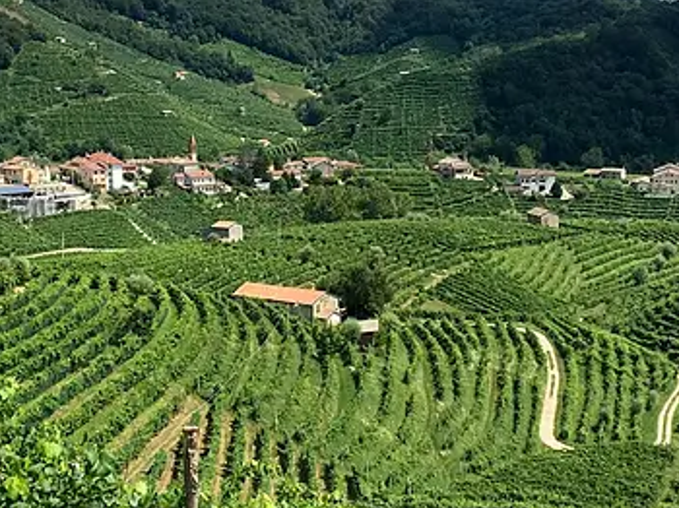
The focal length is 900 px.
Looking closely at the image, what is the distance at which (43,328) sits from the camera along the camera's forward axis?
37.4 m

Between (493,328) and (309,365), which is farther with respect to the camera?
(493,328)

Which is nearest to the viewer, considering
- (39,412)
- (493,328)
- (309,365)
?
(39,412)

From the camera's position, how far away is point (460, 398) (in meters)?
39.6

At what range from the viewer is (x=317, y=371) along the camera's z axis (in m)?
40.7

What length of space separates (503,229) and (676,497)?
46378 mm

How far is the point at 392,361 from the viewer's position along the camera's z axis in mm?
42655

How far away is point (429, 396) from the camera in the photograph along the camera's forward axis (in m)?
39.5

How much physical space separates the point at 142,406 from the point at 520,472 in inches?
537

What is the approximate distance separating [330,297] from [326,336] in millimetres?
7936

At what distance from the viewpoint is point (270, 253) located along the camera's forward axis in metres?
64.3

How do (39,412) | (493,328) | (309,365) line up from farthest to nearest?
(493,328)
(309,365)
(39,412)

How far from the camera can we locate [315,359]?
138 ft

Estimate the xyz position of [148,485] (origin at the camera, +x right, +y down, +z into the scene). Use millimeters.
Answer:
(-1419, 1724, 6678)

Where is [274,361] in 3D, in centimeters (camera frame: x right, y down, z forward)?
(-294, 489, 4059)

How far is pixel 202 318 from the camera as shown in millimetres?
44310

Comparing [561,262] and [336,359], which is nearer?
[336,359]

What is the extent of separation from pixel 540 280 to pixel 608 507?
3359 cm

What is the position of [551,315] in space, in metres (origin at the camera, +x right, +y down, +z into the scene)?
(12.52, 3.63, 52.88)

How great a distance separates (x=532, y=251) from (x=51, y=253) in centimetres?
3913

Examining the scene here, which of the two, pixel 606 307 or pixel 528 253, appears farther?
pixel 528 253

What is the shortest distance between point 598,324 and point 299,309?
58.3 ft

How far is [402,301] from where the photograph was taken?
186ft
